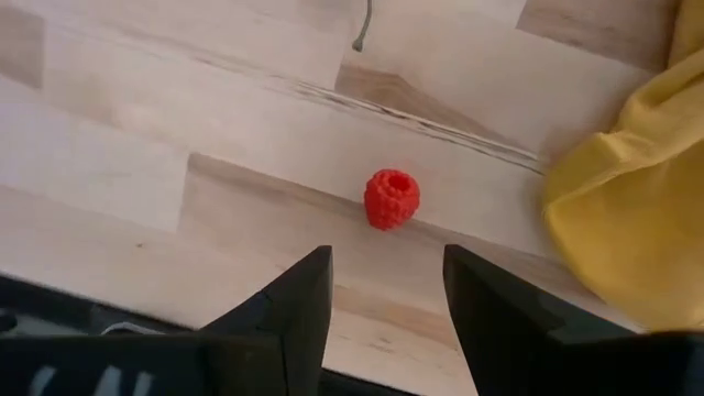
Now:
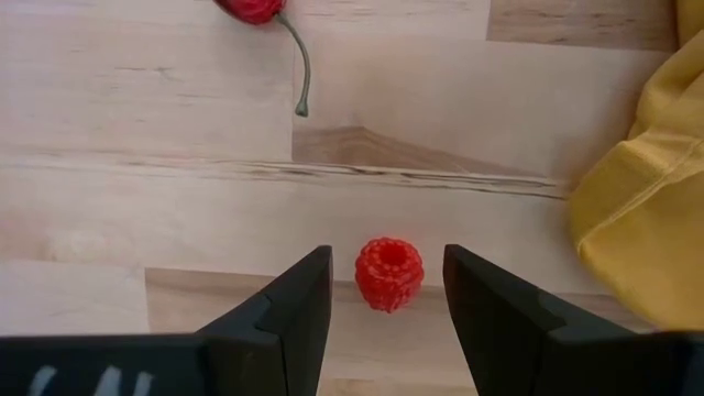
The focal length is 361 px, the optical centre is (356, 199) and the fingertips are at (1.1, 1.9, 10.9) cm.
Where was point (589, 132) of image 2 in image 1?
[577, 124]
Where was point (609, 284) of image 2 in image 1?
[561, 247]
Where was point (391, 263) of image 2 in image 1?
[396, 187]
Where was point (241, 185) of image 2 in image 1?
[287, 100]
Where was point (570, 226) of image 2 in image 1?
[541, 197]
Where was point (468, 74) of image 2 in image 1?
[494, 53]
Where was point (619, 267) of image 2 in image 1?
[572, 236]
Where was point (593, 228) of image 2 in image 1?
[558, 197]
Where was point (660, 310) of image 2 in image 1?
[596, 276]
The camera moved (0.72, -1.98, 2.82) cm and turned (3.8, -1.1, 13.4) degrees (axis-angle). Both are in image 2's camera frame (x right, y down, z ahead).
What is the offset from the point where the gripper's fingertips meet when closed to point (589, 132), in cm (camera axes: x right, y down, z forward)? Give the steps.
In image 1: (577, 124)
Lens distortion: small
Without the rotation = (577, 124) rotated by (-3.8, 1.1, -13.4) degrees = (562, 98)
Parallax in y = 98 - 132 = -34 px
Pixels from centre = 98 - 199 = -101 px
Depth = (focal length × move down - pixels from centre × move ahead) / parallax = (361 × (-1.98) - (-101) × 2.82) / (-34) = (-714.78 - (-284.82)) / (-34) = -429.96 / (-34) = 12.6 cm
Right of the camera = (x - centre x) × depth / focal length = (589 - 356) × 12.6 / 361 = 8.1 cm
Down from the camera = (y - centre y) × depth / focal length = (132 - 199) × 12.6 / 361 = -2.3 cm
Offset = (right, down, depth) - fingertips = (8.1, -2.3, 12.6) - (1.1, 1.9, 10.9) = (7.0, -4.2, 1.7) cm
Between the fingers? no
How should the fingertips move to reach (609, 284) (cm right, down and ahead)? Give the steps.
In image 1: (561, 247)
Lens distortion: small
Without the rotation = (561, 247) rotated by (-3.8, 1.1, -13.4) degrees = (580, 221)
Parallax in y = 221 - 284 = -63 px
Pixels from centre = 221 - 199 = 22 px
Depth = (focal length × move down - pixels from centre × move ahead) / parallax = (361 × (-1.98) - 22 × 2.82) / (-63) = (-714.78 - 62.04) / (-63) = -776.82 / (-63) = 12.3 cm
Right of the camera ≈ 8.8 cm
Down from the camera ≈ 2.9 cm
Offset = (right, down, depth) - fingertips = (8.8, 2.9, 12.3) - (1.1, 1.9, 10.9) = (7.7, 1.0, 1.4) cm
Between the fingers? no
